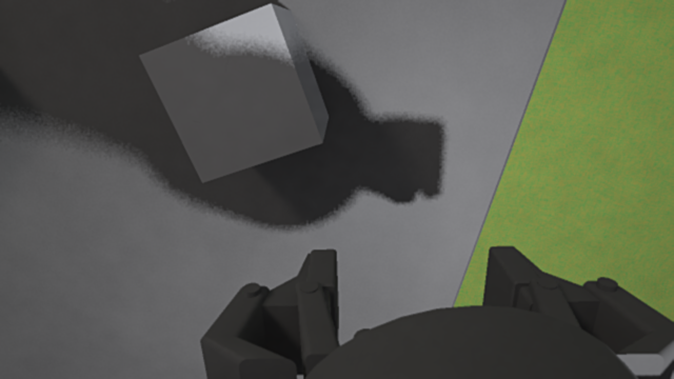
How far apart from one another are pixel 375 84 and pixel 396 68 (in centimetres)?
1.1

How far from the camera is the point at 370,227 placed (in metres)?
0.196

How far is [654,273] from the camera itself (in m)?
1.078

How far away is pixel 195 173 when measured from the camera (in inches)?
7.41

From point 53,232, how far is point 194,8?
0.134 metres

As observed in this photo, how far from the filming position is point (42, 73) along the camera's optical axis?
6.81 inches

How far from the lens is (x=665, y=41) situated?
0.866 meters

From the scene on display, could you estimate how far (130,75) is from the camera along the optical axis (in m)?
0.172

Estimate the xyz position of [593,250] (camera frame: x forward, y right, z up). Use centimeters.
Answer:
(105.7, 68.0, -16.0)

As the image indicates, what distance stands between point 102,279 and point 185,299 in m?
0.045

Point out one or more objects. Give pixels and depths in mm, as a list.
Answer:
- cube (240, 92): 129 mm

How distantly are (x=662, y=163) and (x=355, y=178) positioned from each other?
1.104 metres

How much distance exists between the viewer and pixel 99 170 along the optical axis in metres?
0.189

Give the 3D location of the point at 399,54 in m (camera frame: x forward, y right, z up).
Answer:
(0.166, 0.026, 0.056)

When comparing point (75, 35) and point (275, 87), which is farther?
point (75, 35)

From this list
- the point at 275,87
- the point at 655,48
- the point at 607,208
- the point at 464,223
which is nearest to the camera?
the point at 275,87

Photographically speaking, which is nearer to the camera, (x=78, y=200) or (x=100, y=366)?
(x=78, y=200)

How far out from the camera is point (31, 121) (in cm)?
18.1
